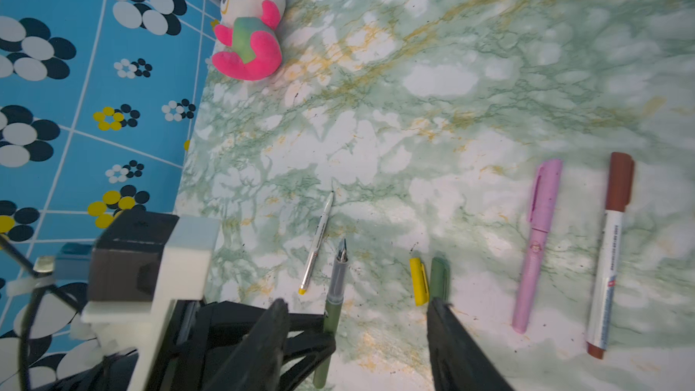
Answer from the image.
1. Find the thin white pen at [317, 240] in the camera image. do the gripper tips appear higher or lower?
Lower
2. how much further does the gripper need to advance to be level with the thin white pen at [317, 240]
19.5 cm
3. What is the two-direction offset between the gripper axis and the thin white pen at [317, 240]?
Left by 4.7 cm, down by 14.5 cm
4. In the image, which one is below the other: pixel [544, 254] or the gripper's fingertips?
The gripper's fingertips
